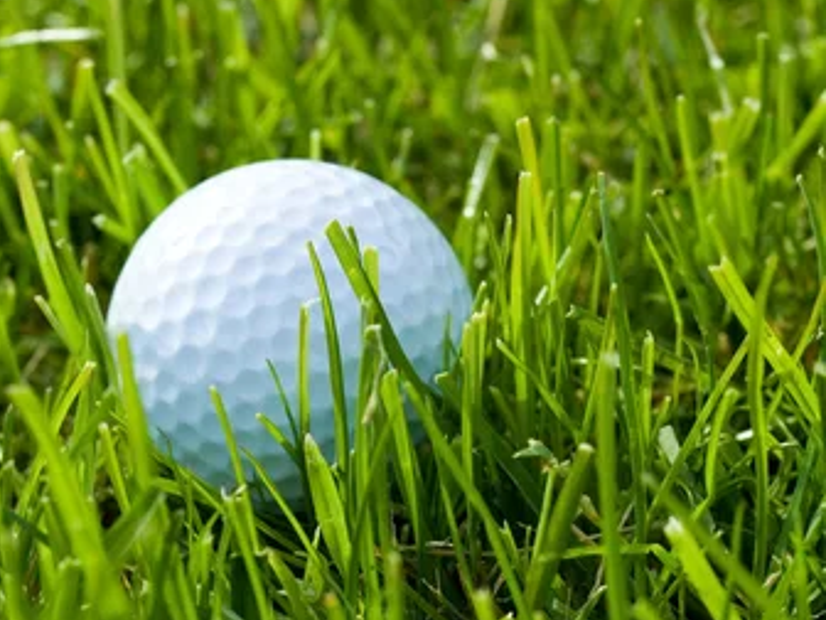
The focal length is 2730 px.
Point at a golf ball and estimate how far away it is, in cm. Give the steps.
Location: (259, 298)
Edges: (138, 387), (424, 215)
Span in the image = √((424 − 138)² + (387 − 215)²) = 334 px
True span ≈ 3.9 cm
Distance from the camera = focal length × true span ÷ span in the image = 2730 × 3.9 ÷ 334 = 31.9 cm
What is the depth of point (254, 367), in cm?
31.5
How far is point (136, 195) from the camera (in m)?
0.35
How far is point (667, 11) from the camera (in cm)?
40.4
